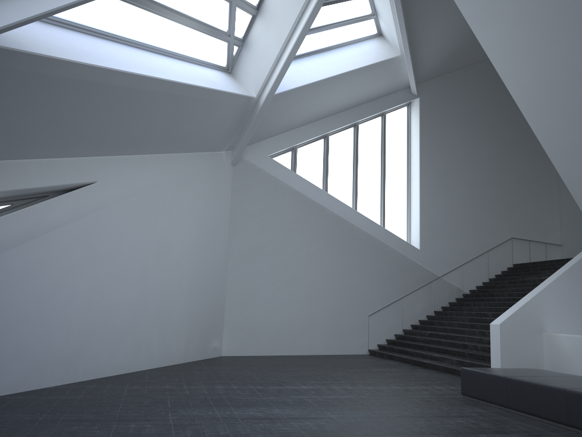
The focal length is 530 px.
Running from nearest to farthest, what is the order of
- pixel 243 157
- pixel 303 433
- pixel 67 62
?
1. pixel 303 433
2. pixel 67 62
3. pixel 243 157

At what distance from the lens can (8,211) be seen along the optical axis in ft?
28.3

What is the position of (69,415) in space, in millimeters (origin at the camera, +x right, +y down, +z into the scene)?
(-2765, 2459, 6573)

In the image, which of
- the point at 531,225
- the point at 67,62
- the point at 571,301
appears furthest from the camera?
the point at 531,225

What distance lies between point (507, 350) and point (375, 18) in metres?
10.8

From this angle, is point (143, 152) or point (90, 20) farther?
point (143, 152)

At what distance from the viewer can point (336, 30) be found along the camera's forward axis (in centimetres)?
1607

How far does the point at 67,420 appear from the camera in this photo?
6.31m

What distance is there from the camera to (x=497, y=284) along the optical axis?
19914 millimetres

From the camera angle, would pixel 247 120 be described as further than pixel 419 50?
No

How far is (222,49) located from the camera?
1323 centimetres

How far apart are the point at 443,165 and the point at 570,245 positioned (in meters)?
7.61

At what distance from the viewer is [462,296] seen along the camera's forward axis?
66.0ft

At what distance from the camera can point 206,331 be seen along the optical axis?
1403cm

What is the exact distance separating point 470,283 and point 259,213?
938cm

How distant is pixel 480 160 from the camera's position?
21.6m

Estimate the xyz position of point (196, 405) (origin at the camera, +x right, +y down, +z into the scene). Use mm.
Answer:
(-1363, 2679, 7557)

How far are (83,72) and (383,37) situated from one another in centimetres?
1213

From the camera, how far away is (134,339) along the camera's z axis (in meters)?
10.9

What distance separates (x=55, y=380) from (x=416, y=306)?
43.3ft

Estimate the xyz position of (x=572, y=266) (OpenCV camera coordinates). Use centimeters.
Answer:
(723, 123, 1359)

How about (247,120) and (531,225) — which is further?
(531,225)

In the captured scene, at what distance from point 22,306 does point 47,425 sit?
8.89ft
